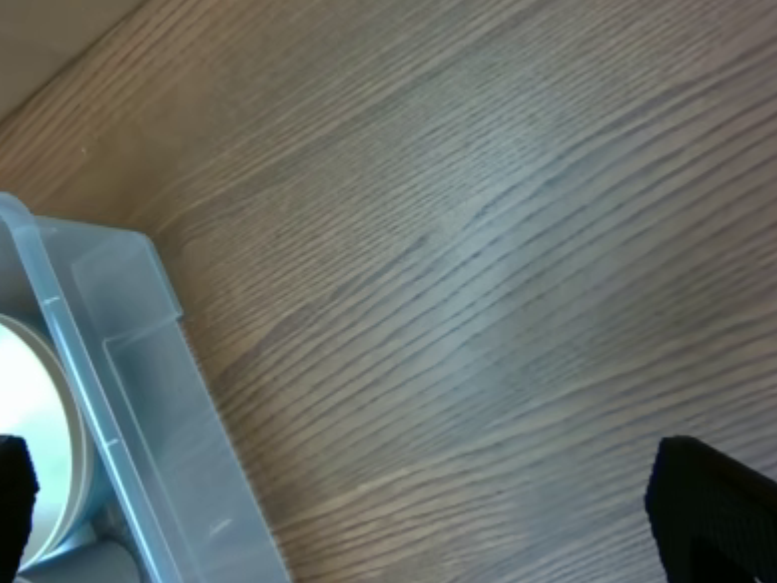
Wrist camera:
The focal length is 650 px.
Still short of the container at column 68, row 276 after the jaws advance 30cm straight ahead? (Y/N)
N.
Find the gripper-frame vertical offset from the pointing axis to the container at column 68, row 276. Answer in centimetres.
Shift 9.7cm down.
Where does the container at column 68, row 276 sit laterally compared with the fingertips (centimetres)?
Should be 14.7cm to the left.
